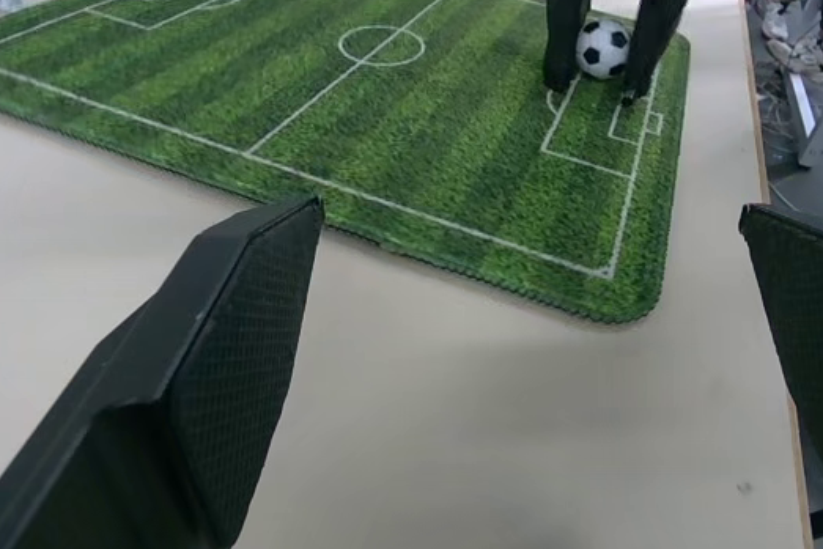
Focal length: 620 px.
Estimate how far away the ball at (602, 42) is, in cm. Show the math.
Physical span ≈ 2.5 cm
Edge pixels: (602, 18), (602, 79)
Span in pixels = 79 − 18 = 61 px
Distance from the camera = focal length × physical span / span in pixels = 620 × 2.5 / 61 = 25.4 cm
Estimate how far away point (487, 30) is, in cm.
28.1
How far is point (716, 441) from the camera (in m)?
0.136
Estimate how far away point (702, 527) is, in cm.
12.1
